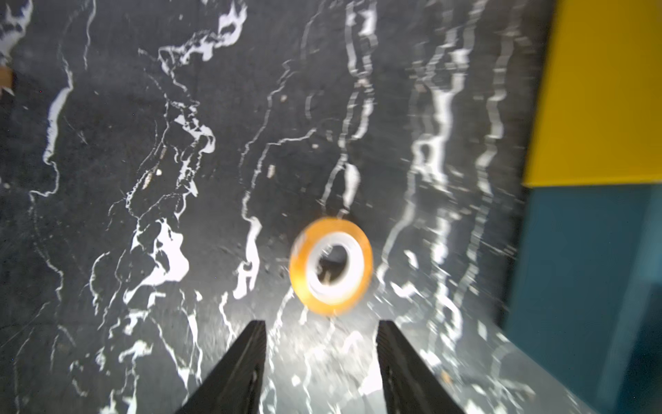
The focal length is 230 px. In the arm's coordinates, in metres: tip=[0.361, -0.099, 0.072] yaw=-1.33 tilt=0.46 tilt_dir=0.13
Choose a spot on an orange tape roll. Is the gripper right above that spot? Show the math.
Orange tape roll: pixel (327, 298)
Where the gripper would land: (319, 284)
Error right in the picture ≈ 0.005 m
Error up in the picture ≈ -0.008 m
Picture right, in the arm's axes = (cos(yaw), sin(yaw)) = (cos(-1.33), sin(-1.33)) = (0.238, -0.971)
Picture up, in the arm's axes = (-sin(yaw), cos(yaw)) = (0.971, 0.238)
Move = error right × picture right + error up × picture up = 0.005 × (0.238, -0.971) + (-0.008) × (0.971, 0.238) = (-0.007, -0.007) m
Target = tip + move = (0.361, -0.099) + (-0.007, -0.007) = (0.354, -0.106) m
Length of the move = √((-0.007)² + (-0.007)²) = 0.010 m
Lined up (within 0.02 m)? 0.010 < 0.02, so yes
